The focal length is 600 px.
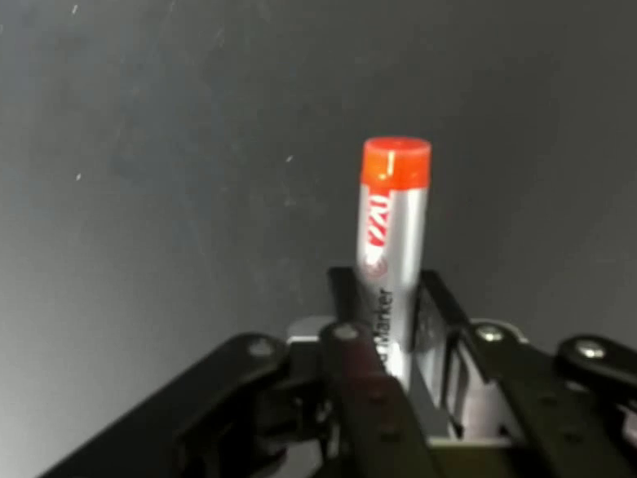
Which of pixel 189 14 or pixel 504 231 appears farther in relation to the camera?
pixel 504 231

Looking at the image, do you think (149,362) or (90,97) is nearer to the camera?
(90,97)

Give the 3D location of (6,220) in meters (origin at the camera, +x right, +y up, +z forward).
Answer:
(-0.132, 0.008, 0.244)

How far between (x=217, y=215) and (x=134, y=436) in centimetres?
16.9

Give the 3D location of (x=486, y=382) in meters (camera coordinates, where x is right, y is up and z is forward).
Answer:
(0.030, -0.026, 0.110)

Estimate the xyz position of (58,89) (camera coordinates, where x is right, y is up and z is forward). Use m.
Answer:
(-0.106, 0.061, 0.238)

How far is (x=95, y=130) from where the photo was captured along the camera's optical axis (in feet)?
0.798

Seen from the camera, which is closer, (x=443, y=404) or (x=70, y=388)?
(x=443, y=404)

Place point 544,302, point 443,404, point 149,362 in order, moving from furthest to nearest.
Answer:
point 544,302, point 149,362, point 443,404

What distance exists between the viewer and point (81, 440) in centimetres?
26.4

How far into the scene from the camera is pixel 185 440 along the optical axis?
9.3 centimetres

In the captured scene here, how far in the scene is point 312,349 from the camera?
0.131 metres

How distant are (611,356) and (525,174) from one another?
163 millimetres

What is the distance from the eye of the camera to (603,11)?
0.871 ft

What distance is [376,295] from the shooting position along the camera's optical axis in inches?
6.21

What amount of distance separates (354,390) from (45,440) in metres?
0.215

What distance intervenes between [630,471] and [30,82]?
240 millimetres

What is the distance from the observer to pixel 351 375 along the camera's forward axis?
107mm

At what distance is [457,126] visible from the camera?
0.264 m

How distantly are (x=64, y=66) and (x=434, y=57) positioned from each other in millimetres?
153

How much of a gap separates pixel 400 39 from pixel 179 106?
0.097m

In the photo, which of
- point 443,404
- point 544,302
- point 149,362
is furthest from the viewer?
point 544,302

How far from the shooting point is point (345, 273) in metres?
0.164
